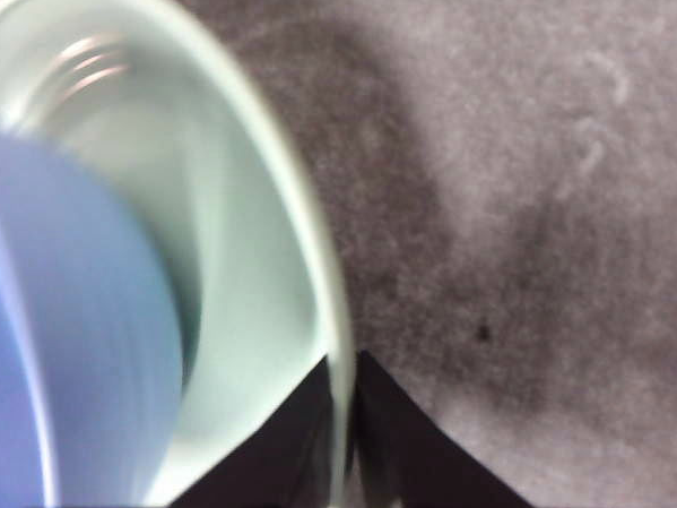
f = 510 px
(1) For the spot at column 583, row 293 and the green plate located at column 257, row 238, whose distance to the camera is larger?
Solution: The green plate located at column 257, row 238 is the more distant one.
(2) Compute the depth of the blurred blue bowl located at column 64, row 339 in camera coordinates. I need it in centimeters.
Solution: Close to 9.8 centimeters.
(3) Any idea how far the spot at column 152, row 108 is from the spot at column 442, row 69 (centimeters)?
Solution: About 8.7 centimeters.
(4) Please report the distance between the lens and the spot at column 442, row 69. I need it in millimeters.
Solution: Around 113 millimeters.
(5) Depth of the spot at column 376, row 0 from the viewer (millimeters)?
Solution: Close to 119 millimeters.
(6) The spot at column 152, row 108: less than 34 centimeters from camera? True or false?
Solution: True.
